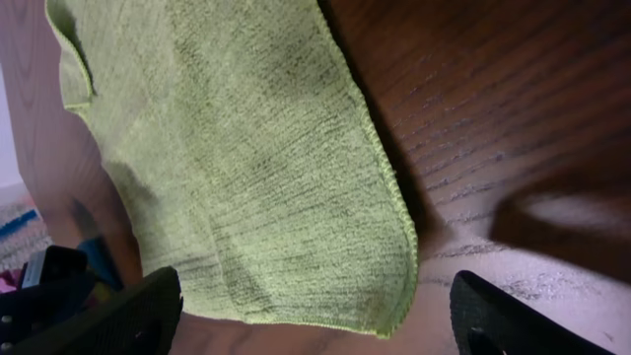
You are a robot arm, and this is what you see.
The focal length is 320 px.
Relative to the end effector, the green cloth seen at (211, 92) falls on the left.
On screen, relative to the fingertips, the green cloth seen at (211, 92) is higher.
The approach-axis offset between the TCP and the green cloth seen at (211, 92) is 11 cm.
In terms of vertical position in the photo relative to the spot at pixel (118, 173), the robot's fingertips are further down.
